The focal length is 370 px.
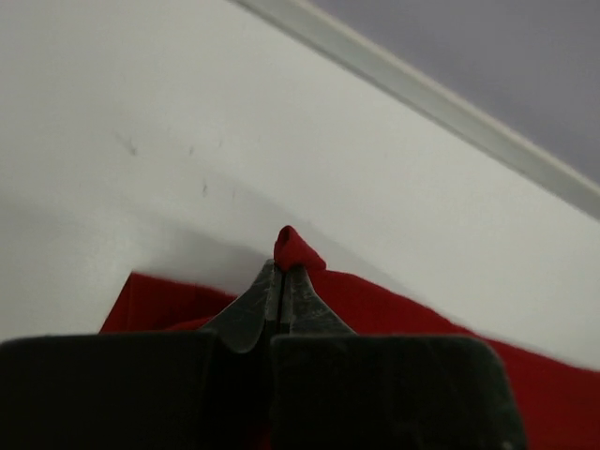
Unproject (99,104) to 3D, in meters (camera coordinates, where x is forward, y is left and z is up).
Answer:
(0.231, 0.129, 0.080)

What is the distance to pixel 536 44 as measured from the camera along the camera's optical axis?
0.261m

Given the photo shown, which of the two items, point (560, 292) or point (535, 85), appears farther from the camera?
point (560, 292)

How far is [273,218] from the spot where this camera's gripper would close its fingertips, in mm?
110

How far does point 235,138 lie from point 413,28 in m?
0.169

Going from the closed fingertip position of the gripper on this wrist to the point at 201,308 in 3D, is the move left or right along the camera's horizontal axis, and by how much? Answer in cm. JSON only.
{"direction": "left", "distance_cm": 5.8}

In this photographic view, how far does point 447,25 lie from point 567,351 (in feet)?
0.968

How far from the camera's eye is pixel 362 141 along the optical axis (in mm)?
287

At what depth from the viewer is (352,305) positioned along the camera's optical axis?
0.259m

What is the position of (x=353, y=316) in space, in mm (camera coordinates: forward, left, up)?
(255, -36, -60)

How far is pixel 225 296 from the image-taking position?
0.238 m

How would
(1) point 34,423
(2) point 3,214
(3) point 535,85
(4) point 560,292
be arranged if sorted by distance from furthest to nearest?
1. (4) point 560,292
2. (3) point 535,85
3. (2) point 3,214
4. (1) point 34,423

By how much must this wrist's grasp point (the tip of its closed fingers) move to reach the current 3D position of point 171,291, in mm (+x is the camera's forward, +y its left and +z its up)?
(79, 76, -22)

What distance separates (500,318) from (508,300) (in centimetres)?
1.8

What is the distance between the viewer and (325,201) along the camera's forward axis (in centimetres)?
27.0

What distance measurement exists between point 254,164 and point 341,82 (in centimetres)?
10.0

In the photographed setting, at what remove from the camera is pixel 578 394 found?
31.2 cm

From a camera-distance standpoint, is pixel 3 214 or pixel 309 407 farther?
pixel 3 214

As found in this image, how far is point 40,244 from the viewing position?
0.692 feet

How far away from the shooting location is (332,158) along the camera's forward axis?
10.89 inches

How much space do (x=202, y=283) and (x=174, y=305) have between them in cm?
2.2

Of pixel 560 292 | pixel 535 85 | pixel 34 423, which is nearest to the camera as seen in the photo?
pixel 34 423

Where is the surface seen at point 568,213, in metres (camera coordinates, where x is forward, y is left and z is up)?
(0.347, -0.254, 0.016)

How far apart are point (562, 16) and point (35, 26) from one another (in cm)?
33.5

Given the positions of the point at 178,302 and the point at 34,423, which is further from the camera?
the point at 178,302

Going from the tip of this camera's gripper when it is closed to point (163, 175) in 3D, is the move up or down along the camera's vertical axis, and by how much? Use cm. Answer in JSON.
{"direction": "up", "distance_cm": 5.2}

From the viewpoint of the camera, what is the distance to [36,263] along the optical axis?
209 millimetres
